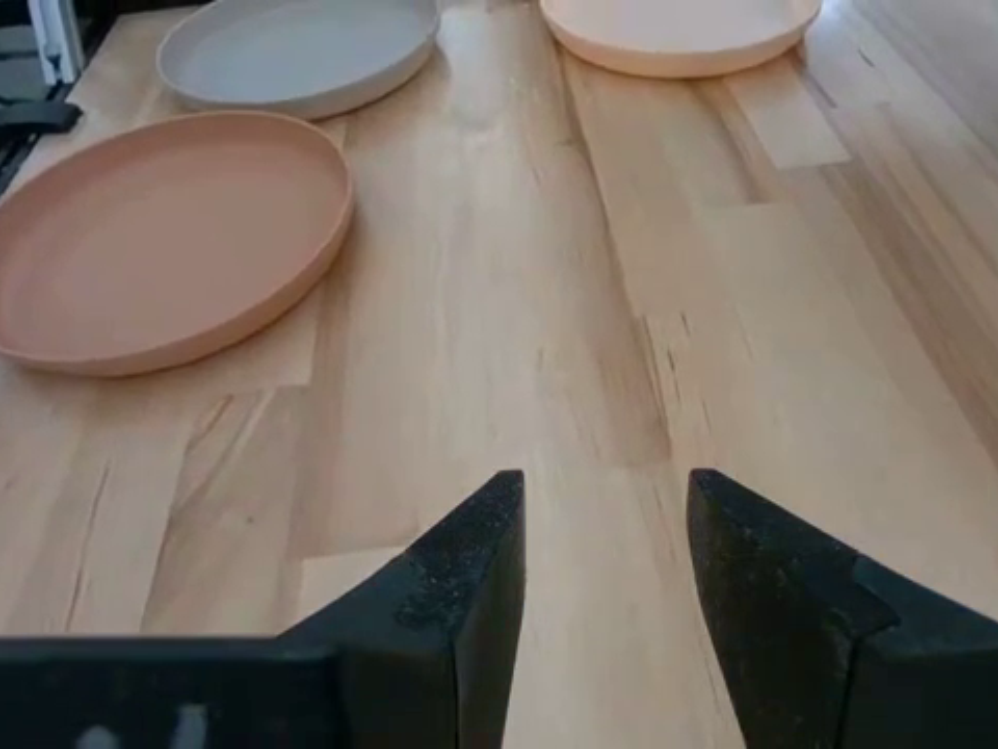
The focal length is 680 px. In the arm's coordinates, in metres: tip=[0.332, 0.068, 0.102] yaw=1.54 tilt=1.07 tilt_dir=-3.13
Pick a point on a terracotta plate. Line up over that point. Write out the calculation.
Terracotta plate: at (165, 240)
Spot straight below the gripper: (614, 693)
Offset right in the picture ~ -0.214 m
Offset up in the picture ~ 0.216 m
Picture right, in the arm's axes = (cos(yaw), sin(yaw)) = (cos(1.54), sin(1.54)) = (0.031, 1.000)
Picture up, in the arm's axes = (-sin(yaw), cos(yaw)) = (-1.000, 0.031)
Move = offset right * picture right + offset up * picture up = -0.214 * (0.031, 1.000) + 0.216 * (-1.000, 0.031) = (-0.223, -0.207) m
Target = tip + move = (0.332, 0.068) + (-0.223, -0.207) = (0.109, -0.139) m
Length of the move = sqrt((-0.223)**2 + (-0.207)**2) = 0.304 m
Lined up already (within 0.02 m)? 0.304 >= 0.02, so no
